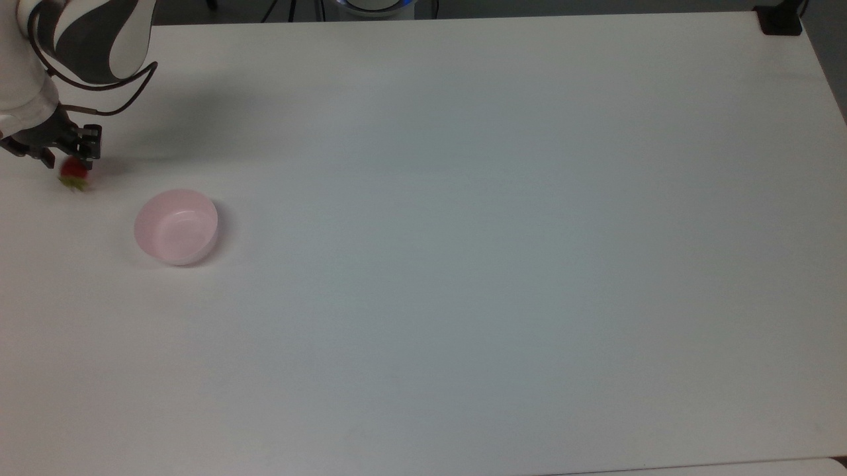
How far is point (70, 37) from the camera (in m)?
0.633
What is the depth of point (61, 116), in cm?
77.3
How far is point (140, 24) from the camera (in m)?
0.667
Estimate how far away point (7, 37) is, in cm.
61.6
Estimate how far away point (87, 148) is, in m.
0.865
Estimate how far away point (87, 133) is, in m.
0.822
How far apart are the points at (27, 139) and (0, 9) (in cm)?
20.0
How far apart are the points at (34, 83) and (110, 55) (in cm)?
11.7
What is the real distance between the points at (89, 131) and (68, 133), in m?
0.027
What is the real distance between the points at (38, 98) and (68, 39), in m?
0.112
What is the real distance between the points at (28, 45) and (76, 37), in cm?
9.5
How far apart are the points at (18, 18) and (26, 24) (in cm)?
1.0
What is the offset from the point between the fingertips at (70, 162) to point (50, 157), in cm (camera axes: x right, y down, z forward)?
-2.2, -0.5, -1.3
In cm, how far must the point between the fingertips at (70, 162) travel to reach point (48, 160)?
2.9
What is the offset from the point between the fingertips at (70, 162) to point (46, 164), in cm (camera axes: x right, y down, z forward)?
-2.2, 0.6, -2.3
